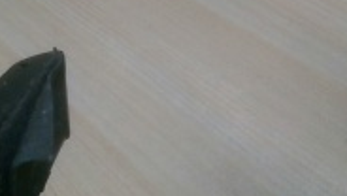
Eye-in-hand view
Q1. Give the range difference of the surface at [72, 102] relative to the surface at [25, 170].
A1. ~11.7 centimetres.

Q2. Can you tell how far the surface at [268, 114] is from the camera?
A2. ~17.4 centimetres.

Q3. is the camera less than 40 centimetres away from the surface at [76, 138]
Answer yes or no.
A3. Yes.

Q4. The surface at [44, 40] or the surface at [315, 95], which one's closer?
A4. The surface at [315, 95].

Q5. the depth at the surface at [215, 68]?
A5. ~18.8 centimetres.

